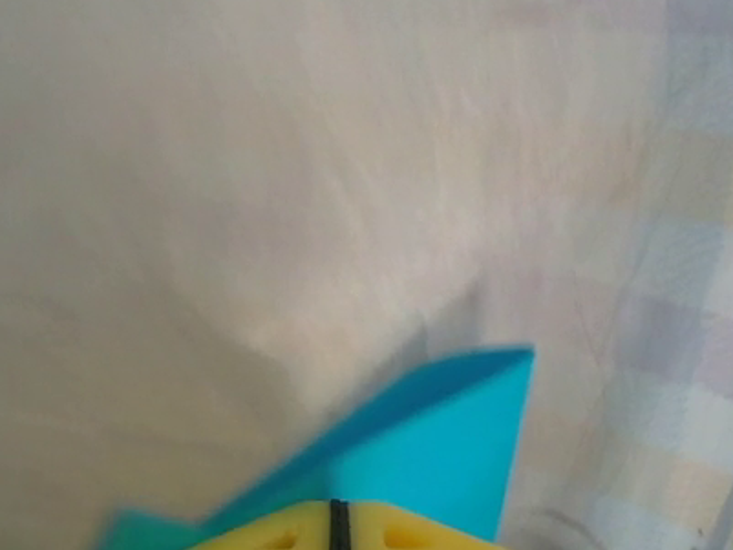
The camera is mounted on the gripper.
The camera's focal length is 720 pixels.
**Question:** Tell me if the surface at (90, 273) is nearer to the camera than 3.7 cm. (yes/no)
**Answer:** No.

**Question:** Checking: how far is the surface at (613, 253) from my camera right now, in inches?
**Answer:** Estimated at 7.0 in.

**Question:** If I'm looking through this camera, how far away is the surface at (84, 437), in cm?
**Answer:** Depth: 6.3 cm.

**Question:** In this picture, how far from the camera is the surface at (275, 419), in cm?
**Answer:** I'd say 8.5 cm.

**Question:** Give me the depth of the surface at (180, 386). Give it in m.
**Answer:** The depth is 0.072 m.

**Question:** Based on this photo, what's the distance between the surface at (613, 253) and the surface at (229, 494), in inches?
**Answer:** That's roughly 5.0 in.

